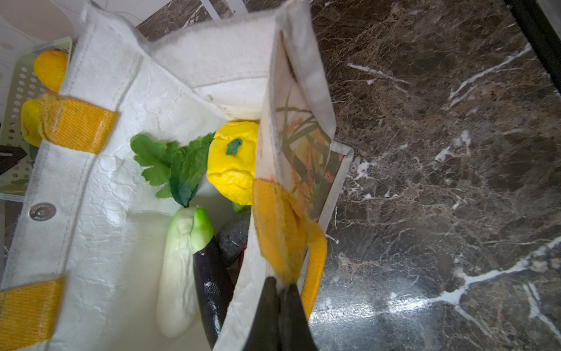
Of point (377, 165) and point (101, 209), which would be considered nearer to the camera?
point (101, 209)

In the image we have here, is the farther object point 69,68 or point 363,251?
point 363,251

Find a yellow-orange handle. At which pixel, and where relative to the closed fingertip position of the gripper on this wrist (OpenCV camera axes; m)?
(282, 231), offset (0.002, -0.026, -0.007)

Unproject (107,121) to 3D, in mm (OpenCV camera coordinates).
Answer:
(-138, -39, 157)

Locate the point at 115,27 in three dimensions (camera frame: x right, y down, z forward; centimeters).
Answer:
(-9.8, -8.1, 11.6)

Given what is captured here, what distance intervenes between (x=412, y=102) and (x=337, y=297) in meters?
0.253

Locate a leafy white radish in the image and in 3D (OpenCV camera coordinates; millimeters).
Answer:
(177, 273), at (-108, 99, 207)

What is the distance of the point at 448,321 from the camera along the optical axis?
21.5cm

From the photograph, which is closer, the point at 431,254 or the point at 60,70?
the point at 431,254

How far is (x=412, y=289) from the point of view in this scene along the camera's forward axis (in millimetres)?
229

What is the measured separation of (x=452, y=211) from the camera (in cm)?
22.5

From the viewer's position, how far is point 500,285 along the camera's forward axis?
0.205 metres

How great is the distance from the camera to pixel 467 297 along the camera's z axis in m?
0.213

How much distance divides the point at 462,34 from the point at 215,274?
38.8 centimetres

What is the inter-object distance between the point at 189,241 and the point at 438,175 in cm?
29.5

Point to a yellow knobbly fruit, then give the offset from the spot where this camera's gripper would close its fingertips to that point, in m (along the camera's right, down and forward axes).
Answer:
[232,161], offset (-0.033, -0.059, 0.049)

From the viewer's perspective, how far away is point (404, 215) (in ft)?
0.785

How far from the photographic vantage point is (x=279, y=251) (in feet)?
0.280

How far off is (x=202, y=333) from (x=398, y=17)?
0.444m

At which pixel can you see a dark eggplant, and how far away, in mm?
[212, 282], 193 mm

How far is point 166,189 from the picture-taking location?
21.7cm
